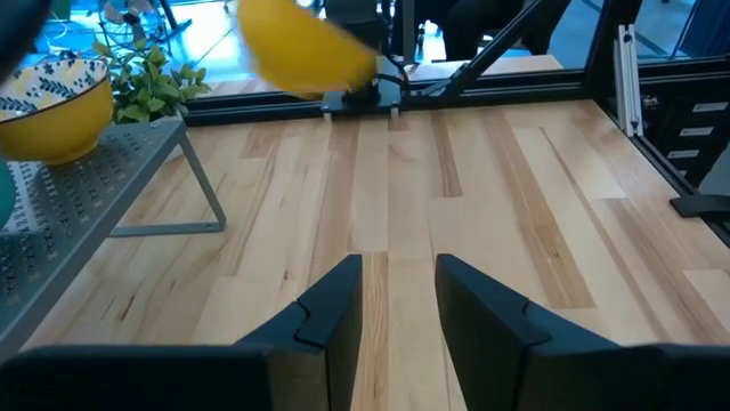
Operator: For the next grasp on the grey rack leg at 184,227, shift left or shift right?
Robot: Left.
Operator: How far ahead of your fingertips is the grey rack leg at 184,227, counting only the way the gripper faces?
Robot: Roughly 30.3 cm.
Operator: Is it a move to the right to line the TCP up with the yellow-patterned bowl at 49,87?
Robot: No.
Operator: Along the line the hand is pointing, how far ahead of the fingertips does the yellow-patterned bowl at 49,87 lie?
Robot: Roughly 24.8 cm.
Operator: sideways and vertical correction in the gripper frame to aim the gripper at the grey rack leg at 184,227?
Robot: Left by 22.7 cm, down by 11.3 cm.
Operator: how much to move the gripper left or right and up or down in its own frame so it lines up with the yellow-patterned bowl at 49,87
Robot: Left by 29.7 cm, up by 4.6 cm.
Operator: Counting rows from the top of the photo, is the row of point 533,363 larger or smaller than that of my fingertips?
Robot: Larger.
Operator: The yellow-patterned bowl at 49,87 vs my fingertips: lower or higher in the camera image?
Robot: Higher.
